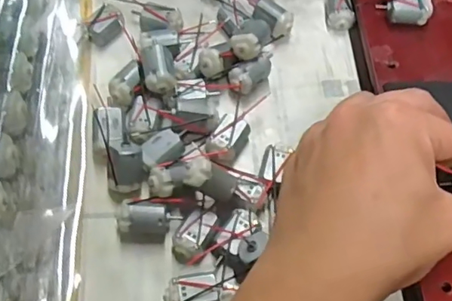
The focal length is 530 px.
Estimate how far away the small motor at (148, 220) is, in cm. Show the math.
Edges: (116, 218), (181, 218)
Physical size: about 3.6 cm
Size in pixels = 181 - 116 = 65 px
Distance = focal length * physical size / size in pixels = 530 * 3.6 / 65 = 29.4 cm
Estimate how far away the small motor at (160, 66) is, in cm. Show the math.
Edges: (154, 44), (163, 94)
Physical size: about 3.2 cm
Size in pixels = sqrt((163 - 154)^2 + (94 - 44)^2) = 51 px
Distance = focal length * physical size / size in pixels = 530 * 3.2 / 51 = 33.3 cm
